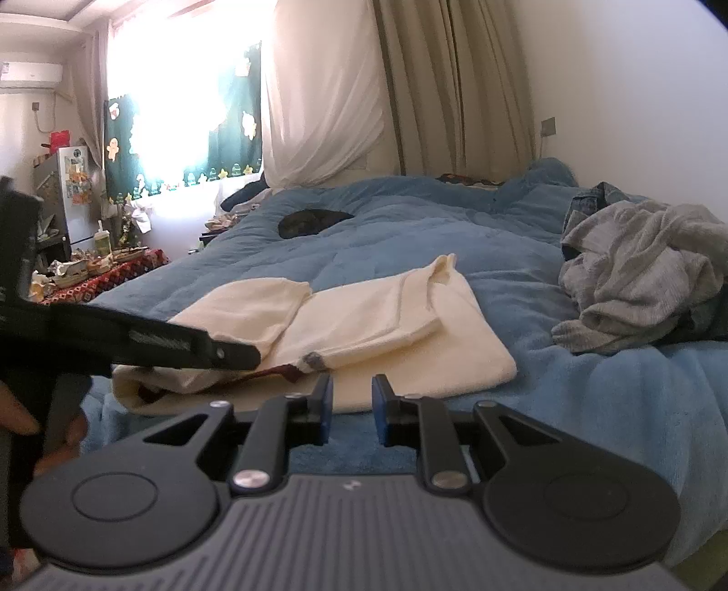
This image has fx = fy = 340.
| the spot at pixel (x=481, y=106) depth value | 156 cm |
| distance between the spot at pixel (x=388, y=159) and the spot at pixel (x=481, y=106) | 63 cm |
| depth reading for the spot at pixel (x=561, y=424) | 13 cm |
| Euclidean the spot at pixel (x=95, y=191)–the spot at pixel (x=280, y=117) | 182 cm |
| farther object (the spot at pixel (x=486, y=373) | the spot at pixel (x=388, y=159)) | The spot at pixel (x=388, y=159) |
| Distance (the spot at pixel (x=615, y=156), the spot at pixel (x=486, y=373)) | 123 cm |
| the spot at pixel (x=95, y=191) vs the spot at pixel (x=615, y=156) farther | The spot at pixel (x=95, y=191) |
